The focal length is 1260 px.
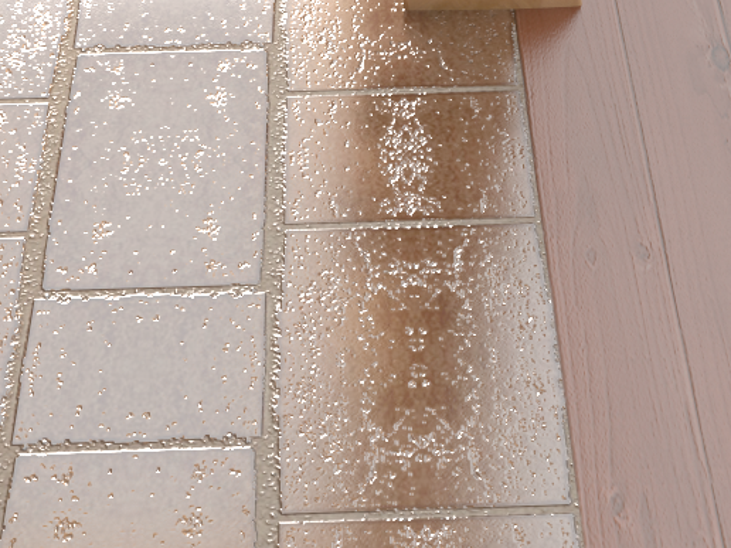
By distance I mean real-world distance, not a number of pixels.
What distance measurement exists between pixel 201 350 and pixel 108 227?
0.29 metres

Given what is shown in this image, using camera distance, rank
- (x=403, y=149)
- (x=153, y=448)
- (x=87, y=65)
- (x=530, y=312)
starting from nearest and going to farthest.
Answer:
(x=153, y=448)
(x=530, y=312)
(x=403, y=149)
(x=87, y=65)

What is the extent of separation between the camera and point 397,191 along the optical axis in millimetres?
2077

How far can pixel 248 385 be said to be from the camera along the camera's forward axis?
185 centimetres

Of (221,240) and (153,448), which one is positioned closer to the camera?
(153,448)

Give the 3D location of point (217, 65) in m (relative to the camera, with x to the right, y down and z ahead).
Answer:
(-0.26, -0.37, 2.26)

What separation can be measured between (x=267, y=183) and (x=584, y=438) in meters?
0.69

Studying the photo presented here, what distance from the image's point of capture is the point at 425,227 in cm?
203

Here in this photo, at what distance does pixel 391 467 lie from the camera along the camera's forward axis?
177 centimetres

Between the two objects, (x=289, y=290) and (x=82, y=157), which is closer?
(x=289, y=290)

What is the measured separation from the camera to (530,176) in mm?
2091

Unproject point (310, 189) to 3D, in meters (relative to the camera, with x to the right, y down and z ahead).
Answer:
(-0.09, -0.14, 2.08)

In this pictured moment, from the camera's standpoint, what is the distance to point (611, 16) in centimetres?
232

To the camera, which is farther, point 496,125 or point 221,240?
point 496,125

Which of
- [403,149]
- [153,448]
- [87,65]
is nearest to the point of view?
[153,448]

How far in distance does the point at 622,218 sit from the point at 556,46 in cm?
41

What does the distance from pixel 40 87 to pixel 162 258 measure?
18.1 inches

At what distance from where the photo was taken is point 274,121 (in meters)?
2.18

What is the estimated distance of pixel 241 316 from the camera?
76.0 inches

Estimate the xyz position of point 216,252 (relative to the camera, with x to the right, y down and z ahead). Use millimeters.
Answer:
(-237, -33, 2007)

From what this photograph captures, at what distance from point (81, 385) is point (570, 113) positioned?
0.95m

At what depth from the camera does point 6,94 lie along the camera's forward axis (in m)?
2.23

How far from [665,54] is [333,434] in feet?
3.18
